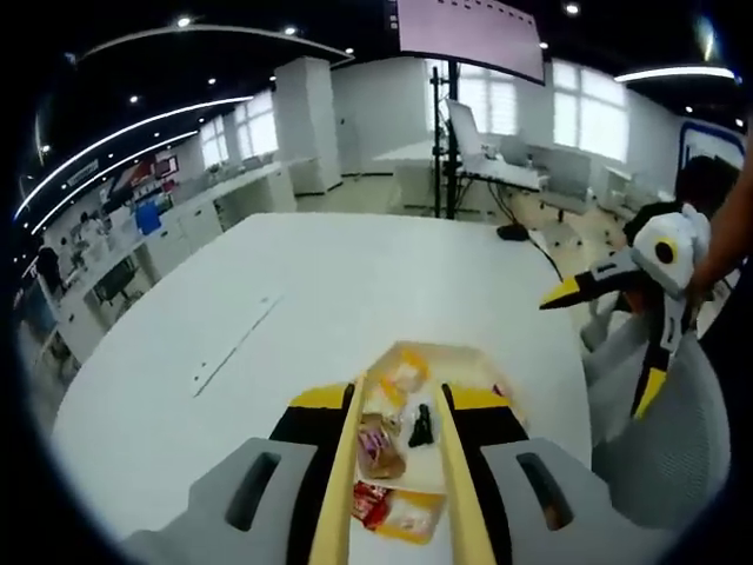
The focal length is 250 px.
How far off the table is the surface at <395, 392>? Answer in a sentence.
It's 0.8in up.
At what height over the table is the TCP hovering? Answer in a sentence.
I'd estimate 7.3in.
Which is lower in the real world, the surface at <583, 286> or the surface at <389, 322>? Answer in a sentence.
It's the surface at <389, 322>.
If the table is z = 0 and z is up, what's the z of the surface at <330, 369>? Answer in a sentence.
It's 0.0in up.
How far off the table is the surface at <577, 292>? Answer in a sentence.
Its height is 6.0in.
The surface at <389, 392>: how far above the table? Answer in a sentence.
It's 0.8in up.
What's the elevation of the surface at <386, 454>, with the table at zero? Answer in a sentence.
Its height is 1.0in.
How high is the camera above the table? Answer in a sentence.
It's 11.7in up.
